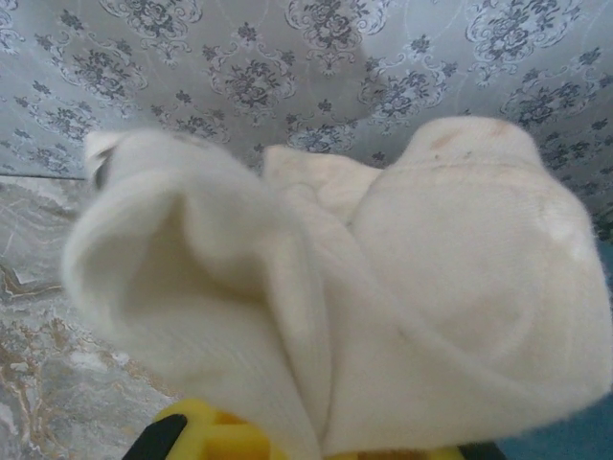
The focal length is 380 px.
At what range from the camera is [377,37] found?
245 mm

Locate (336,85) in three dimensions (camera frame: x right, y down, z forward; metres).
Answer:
(0.022, -0.111, 0.286)

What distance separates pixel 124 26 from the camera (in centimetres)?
24.6

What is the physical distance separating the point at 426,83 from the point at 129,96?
23.8cm

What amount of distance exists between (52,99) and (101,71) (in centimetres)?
6.7

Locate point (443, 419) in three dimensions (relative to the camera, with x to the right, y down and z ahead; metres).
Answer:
(0.022, 0.031, 0.061)

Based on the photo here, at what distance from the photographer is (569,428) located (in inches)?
9.90

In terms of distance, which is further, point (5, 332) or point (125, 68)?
point (5, 332)

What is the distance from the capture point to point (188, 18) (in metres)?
0.239

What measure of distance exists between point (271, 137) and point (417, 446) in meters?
0.318

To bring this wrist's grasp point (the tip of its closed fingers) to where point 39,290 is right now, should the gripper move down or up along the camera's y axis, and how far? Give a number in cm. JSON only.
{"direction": "down", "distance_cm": 2.7}

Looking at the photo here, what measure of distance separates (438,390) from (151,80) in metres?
0.303

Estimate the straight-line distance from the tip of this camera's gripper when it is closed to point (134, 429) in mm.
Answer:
323

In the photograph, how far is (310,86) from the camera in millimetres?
288

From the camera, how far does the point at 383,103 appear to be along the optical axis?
0.300m

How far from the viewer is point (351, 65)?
0.267 m

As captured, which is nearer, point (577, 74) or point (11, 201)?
point (577, 74)

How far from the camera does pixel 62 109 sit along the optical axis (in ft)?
1.068

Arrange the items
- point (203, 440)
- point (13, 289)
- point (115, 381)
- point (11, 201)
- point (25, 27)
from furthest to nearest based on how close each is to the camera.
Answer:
point (11, 201), point (13, 289), point (115, 381), point (25, 27), point (203, 440)

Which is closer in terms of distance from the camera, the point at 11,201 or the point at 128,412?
the point at 128,412

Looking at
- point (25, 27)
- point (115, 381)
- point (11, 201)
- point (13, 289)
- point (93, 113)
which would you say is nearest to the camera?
point (25, 27)

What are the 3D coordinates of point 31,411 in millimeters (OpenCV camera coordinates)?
(-252, 165, 337)

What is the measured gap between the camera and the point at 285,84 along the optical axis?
11.31 inches

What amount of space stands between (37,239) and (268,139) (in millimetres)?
278

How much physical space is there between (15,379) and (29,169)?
226mm

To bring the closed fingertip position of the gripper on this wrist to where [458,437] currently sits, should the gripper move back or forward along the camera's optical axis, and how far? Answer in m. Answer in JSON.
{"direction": "back", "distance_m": 0.037}

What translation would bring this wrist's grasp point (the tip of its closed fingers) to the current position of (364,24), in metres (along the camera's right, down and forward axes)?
(0.035, -0.167, 0.143)
